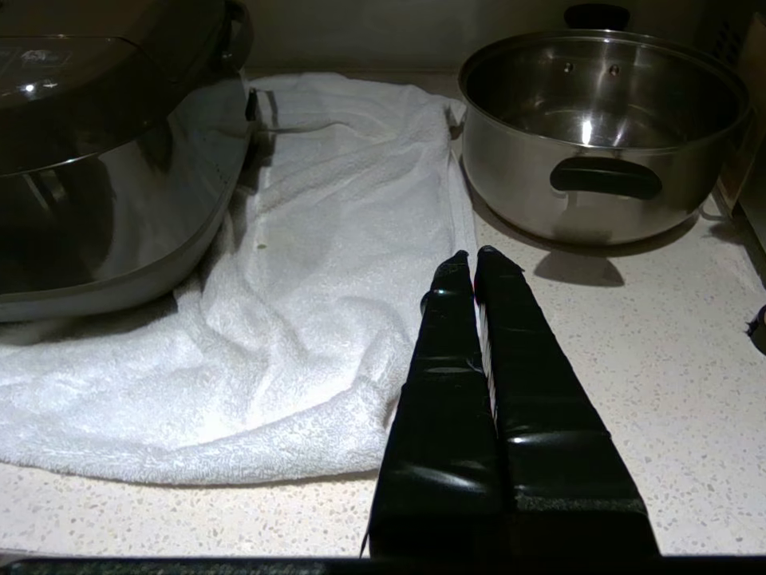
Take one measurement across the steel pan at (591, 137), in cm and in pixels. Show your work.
True size ≈ 21.8 cm
Opposite edges: (463, 137), (728, 137)
Size in the image = 728 - 463 = 265 px
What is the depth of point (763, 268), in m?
0.46
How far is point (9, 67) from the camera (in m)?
0.28
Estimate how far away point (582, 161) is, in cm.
35.9
